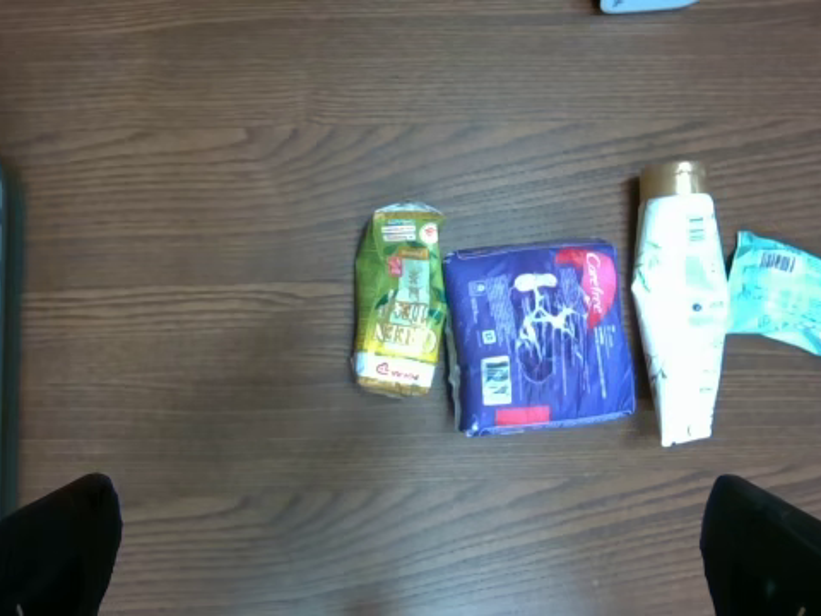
How far off is the white tube from whoever took this picture? 413 millimetres.
How far forward of the tool tip is the purple pack, along the tool axis? 247 millimetres.
Tell me whether the purple pack is left or right of the end effector. Right.
The white tube, left or right of the fingertips, and how much? Right: 207 millimetres.
